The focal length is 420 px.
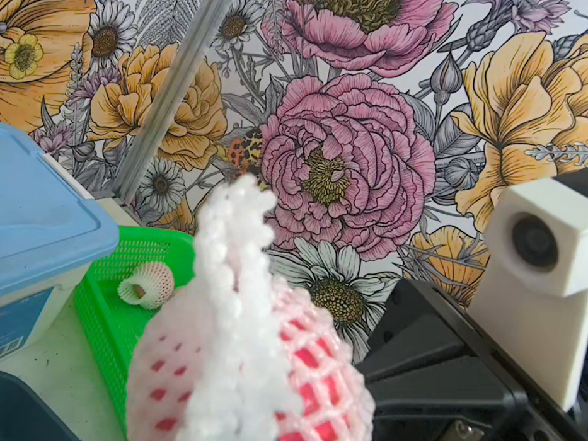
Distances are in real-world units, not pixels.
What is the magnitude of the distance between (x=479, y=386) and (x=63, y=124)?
2.439 feet

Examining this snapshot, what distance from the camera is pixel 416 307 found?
22.3 centimetres

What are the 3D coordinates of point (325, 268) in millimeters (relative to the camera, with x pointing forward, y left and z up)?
(848, -54, -83)

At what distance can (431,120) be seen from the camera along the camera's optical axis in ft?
2.454

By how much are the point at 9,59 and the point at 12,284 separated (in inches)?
14.27

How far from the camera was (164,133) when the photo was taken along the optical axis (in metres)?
0.922

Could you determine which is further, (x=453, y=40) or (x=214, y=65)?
(x=214, y=65)

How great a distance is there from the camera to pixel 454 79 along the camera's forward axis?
72.7 cm

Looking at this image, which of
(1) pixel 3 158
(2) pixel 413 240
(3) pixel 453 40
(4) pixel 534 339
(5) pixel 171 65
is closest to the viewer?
(4) pixel 534 339

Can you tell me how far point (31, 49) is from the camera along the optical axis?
562mm

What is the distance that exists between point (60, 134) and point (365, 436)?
769mm

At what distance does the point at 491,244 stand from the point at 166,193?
848 millimetres

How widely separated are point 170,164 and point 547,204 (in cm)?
85.7

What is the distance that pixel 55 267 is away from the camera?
39.5cm

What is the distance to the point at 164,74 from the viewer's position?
0.860m

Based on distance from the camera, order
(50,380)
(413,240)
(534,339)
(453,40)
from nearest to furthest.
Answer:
(534,339) → (50,380) → (453,40) → (413,240)

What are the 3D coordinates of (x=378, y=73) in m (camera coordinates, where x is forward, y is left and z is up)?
(0.761, -0.144, 0.247)

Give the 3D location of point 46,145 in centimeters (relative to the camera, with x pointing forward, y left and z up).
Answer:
(69.7, 44.1, 12.5)

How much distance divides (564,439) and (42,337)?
55.4 cm

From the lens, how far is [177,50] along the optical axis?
0.845 meters

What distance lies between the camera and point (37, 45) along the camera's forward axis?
56.5 cm

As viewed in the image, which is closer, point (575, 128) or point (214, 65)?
point (575, 128)

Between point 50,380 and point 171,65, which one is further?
point 171,65
